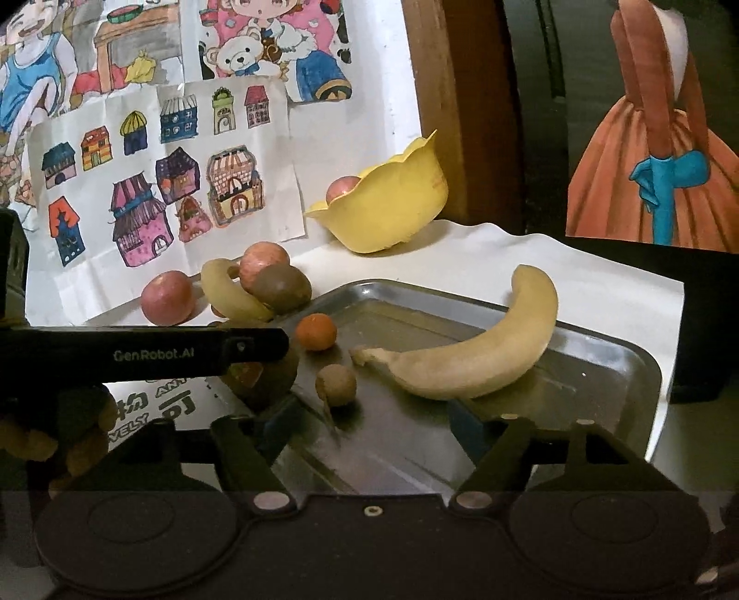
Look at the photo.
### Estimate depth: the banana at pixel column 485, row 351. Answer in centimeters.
19.7 cm

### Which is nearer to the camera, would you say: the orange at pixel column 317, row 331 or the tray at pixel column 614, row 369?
the tray

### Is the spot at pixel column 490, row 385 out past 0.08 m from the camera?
yes

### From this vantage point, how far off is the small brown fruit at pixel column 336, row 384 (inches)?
8.1 in

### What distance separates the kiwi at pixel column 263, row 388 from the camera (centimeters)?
20.3 cm

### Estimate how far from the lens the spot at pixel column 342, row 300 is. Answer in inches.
13.7 in

